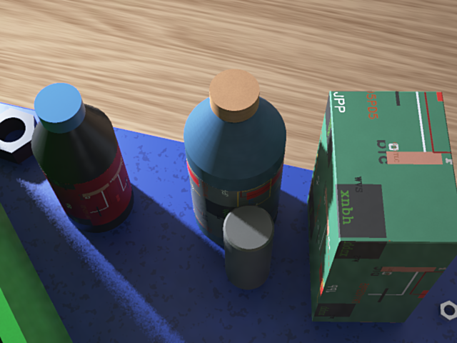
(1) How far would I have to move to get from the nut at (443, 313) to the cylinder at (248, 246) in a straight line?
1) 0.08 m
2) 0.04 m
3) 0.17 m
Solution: 3) 0.17 m
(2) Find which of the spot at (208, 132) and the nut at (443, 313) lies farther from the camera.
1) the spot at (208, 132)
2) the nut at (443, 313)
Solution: 2) the nut at (443, 313)
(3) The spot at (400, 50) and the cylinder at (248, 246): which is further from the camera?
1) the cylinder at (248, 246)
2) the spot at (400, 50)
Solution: 2) the spot at (400, 50)
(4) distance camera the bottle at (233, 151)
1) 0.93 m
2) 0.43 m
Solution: 2) 0.43 m
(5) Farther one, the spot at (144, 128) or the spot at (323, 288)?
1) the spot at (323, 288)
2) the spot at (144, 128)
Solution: 2) the spot at (144, 128)
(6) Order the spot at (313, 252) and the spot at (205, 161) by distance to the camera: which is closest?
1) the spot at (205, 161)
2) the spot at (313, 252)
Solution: 1) the spot at (205, 161)
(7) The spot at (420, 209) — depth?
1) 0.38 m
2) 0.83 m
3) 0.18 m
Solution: 1) 0.38 m
